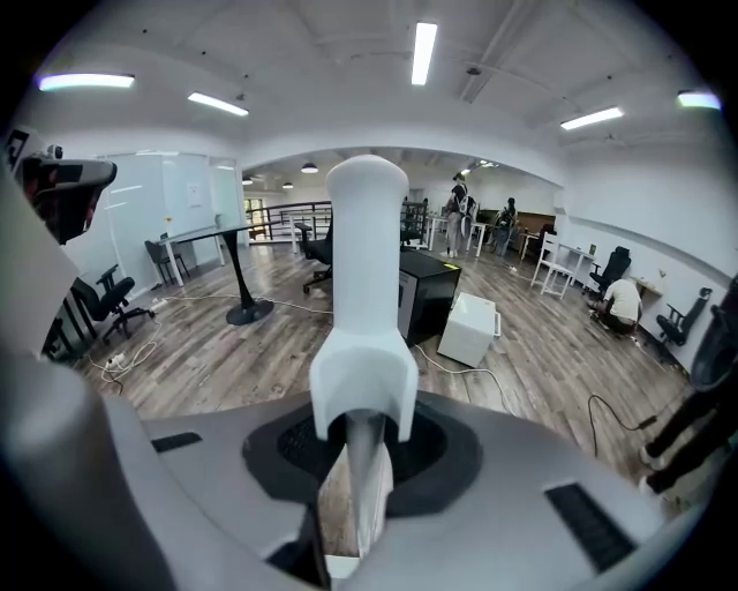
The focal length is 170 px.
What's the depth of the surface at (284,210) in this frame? roughly 384 cm
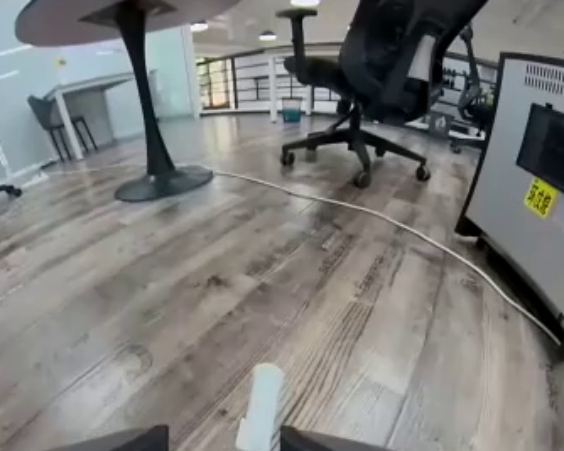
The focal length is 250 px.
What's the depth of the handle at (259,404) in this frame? roughly 16 cm
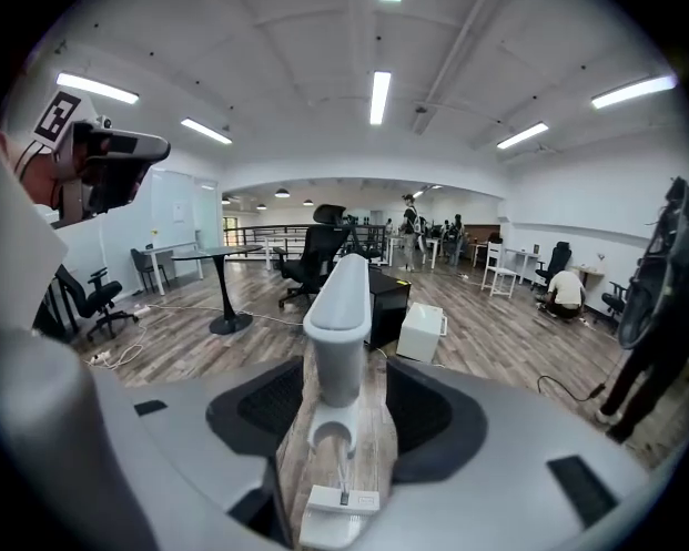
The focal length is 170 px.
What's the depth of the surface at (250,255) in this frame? roughly 440 cm
